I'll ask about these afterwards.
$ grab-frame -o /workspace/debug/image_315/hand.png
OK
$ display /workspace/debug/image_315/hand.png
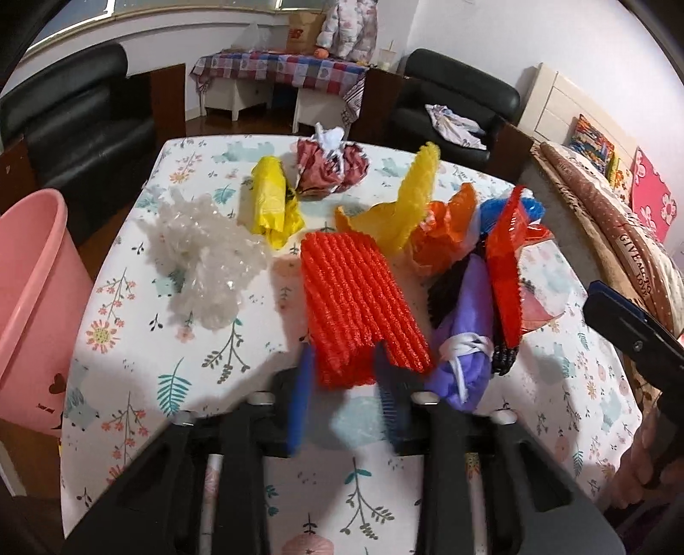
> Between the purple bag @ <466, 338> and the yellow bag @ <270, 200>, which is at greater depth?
the yellow bag
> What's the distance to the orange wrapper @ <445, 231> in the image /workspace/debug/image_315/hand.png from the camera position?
15.2 centimeters
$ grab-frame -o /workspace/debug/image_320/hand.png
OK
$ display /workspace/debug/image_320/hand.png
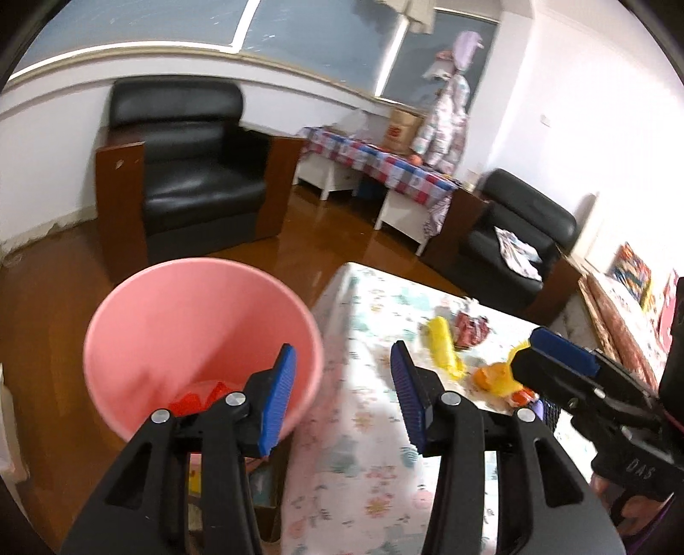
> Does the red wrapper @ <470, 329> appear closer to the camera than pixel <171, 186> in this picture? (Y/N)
Y
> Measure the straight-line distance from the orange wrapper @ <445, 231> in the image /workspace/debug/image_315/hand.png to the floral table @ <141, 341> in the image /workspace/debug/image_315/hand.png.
19.1 centimeters
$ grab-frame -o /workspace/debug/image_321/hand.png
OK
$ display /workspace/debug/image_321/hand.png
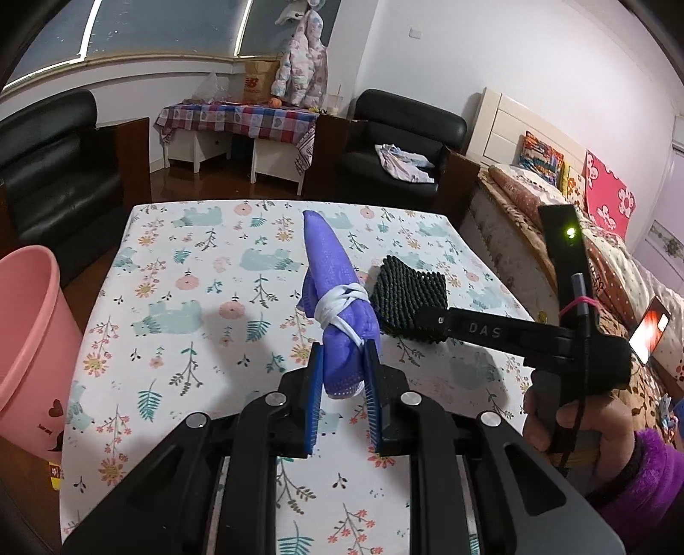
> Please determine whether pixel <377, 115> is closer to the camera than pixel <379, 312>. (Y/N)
N
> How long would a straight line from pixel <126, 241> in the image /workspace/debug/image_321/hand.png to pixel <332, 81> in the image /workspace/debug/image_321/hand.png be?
197.3 centimeters
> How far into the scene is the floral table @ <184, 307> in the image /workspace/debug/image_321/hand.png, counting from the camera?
19.9 centimeters
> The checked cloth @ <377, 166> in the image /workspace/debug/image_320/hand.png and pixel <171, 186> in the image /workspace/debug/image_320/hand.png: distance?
128.6 centimeters
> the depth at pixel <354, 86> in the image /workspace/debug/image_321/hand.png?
157.2 centimeters
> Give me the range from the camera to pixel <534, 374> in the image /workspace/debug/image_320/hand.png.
9.1 centimeters
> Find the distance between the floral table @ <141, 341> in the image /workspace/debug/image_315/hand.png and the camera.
11.2 centimeters
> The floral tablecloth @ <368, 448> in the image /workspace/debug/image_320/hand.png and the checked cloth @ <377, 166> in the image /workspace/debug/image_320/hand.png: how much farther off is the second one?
144.3 centimeters
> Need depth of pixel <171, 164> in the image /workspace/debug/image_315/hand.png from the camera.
20.8 centimeters
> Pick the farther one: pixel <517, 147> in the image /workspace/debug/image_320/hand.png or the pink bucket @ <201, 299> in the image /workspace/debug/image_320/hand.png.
pixel <517, 147> in the image /workspace/debug/image_320/hand.png
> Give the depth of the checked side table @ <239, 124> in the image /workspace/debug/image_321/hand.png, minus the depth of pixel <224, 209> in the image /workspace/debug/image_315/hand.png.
115.8 centimeters
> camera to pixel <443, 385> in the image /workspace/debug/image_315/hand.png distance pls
11.7 centimeters
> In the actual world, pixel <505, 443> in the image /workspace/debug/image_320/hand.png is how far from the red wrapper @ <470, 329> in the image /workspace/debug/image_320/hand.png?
31.5 centimeters
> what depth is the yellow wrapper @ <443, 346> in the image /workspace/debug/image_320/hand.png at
30.9 centimeters
